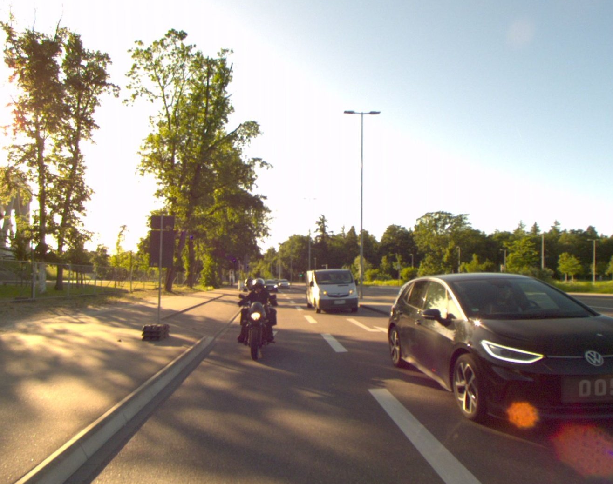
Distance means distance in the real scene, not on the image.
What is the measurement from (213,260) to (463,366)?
2105 inches

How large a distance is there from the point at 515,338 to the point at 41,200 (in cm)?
3084

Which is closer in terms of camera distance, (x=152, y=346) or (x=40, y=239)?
(x=152, y=346)

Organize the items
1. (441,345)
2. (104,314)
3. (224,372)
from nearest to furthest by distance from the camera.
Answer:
(441,345), (224,372), (104,314)

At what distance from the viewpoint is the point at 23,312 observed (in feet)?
49.6

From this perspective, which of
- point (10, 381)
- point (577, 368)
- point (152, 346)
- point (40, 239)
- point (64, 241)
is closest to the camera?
point (577, 368)

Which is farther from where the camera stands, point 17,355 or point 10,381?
point 17,355

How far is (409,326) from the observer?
20.6ft

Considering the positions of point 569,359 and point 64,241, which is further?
point 64,241

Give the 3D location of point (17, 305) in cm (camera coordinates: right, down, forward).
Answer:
(-1324, 290, 1834)

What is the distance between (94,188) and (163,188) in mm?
8183

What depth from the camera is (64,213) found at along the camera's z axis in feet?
104

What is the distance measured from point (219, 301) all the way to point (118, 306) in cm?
920

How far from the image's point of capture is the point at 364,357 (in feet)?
28.6

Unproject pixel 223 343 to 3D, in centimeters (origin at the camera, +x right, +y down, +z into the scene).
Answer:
(-225, 273, 1106)

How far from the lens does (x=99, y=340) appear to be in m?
9.90

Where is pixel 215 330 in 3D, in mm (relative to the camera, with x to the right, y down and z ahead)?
(-3065, 2974, 13817)

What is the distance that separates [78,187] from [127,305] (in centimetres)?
1166

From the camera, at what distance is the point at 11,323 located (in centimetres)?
1239

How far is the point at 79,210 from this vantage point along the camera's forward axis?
3260 cm

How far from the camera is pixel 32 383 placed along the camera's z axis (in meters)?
5.83

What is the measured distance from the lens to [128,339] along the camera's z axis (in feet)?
33.8

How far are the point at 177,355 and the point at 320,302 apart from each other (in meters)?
10.6
